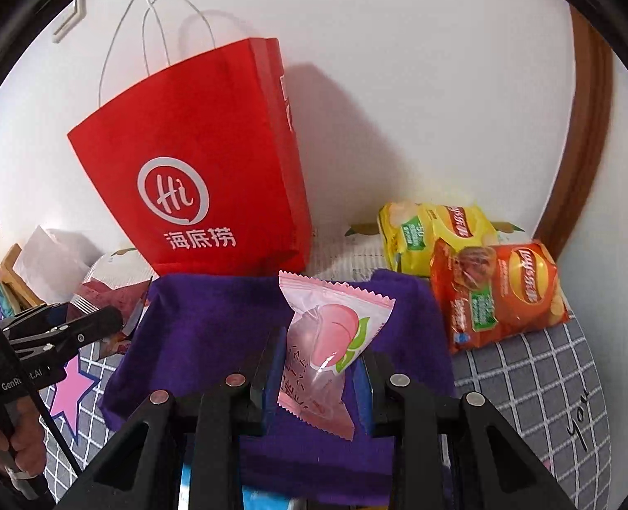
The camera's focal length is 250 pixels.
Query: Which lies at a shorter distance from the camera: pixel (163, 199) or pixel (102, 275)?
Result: pixel (163, 199)
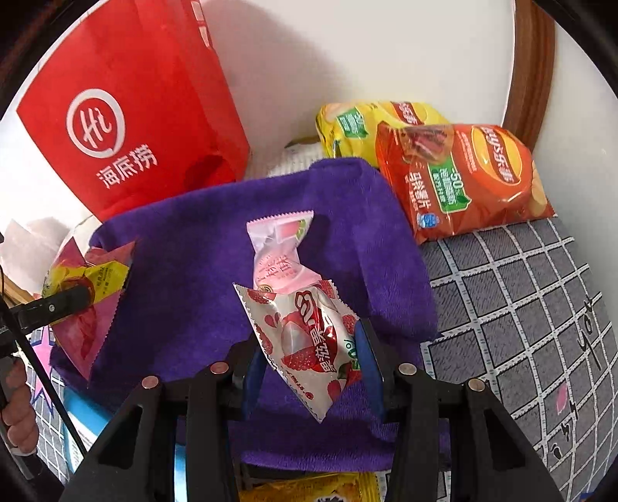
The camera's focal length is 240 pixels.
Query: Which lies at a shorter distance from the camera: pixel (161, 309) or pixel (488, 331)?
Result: pixel (488, 331)
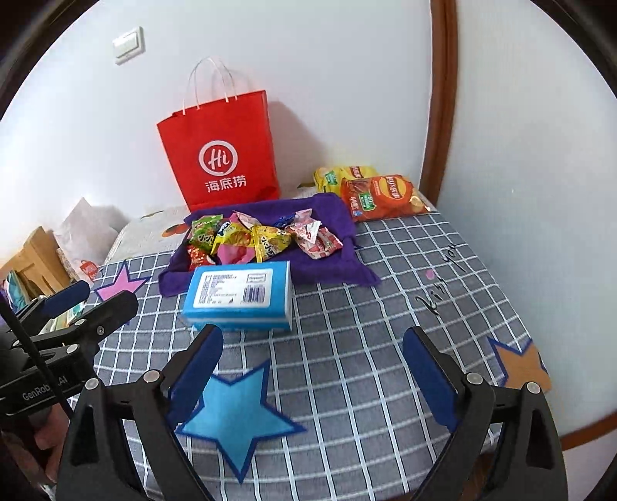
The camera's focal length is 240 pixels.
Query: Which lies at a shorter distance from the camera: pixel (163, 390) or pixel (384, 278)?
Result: pixel (163, 390)
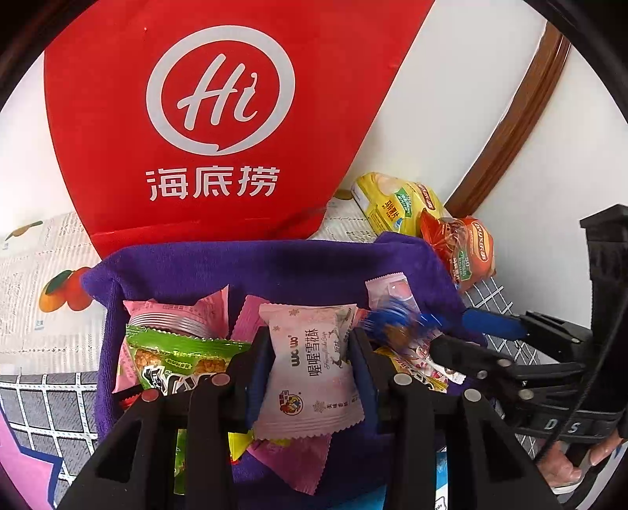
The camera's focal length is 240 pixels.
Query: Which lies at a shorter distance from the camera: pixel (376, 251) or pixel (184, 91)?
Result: pixel (184, 91)
